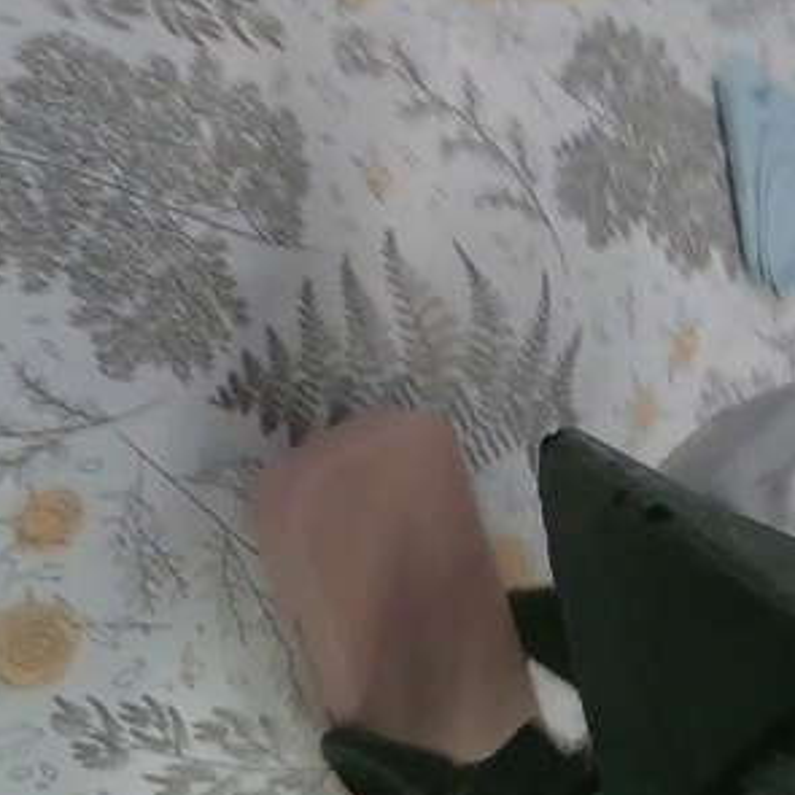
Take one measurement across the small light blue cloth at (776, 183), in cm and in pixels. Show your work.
Actual span ≈ 10.0 cm
Edge pixels: (758, 65), (793, 294)
Span in the image = √((793 - 758)² + (294 - 65)²) = 232 px
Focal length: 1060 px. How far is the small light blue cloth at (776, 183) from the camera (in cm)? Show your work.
Distance = focal length × actual span / span in the image = 1060 × 10.0 / 232 = 45.7 cm
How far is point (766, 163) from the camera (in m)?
0.442
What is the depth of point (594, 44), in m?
0.408
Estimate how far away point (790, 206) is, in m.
0.448
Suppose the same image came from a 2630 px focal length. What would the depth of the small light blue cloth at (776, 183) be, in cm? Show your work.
Distance = focal length × actual span / span in the image = 2630 × 10.0 / 232 = 113.4 cm
